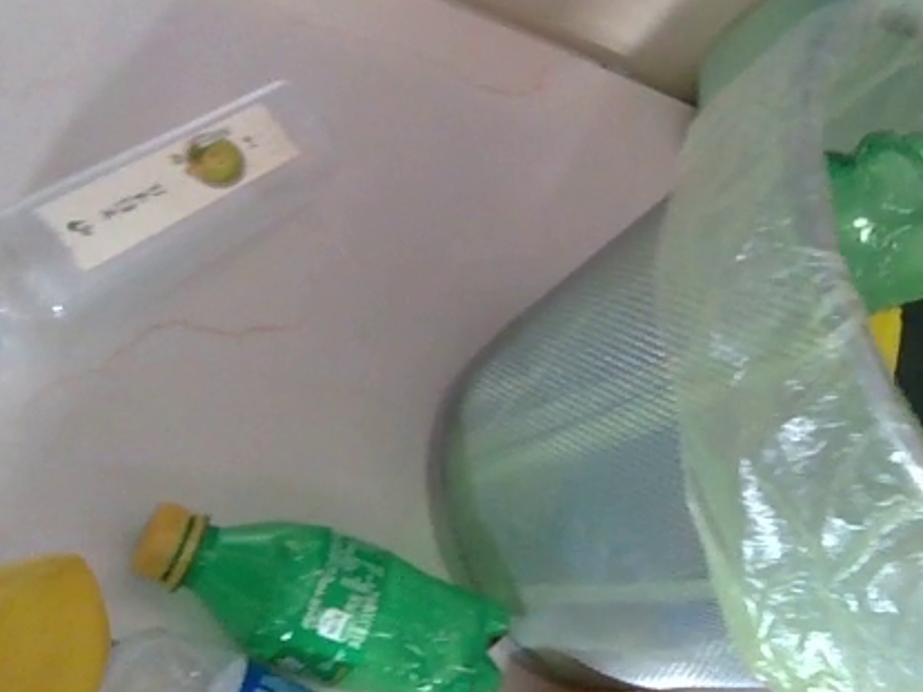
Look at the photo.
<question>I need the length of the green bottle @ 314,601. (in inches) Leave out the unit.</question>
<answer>6.1</answer>
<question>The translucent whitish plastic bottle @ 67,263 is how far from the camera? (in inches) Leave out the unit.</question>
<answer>13.8</answer>
